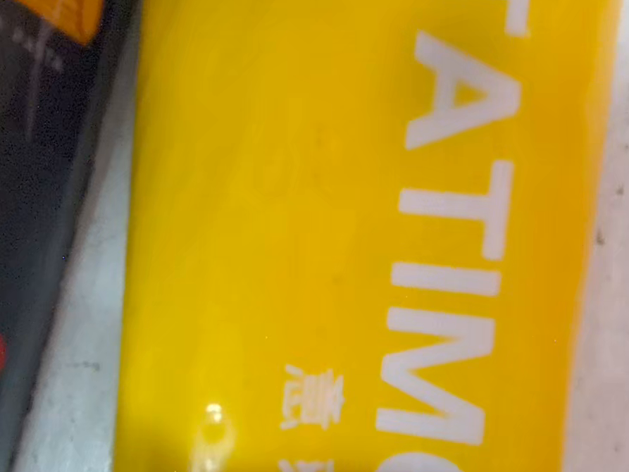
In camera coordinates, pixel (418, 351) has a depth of 68 millimetres.
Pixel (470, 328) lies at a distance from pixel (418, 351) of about 8 millimetres.
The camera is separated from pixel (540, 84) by 73 millimetres.
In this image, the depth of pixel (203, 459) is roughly 67 millimetres.
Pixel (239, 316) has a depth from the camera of 70 millimetres.
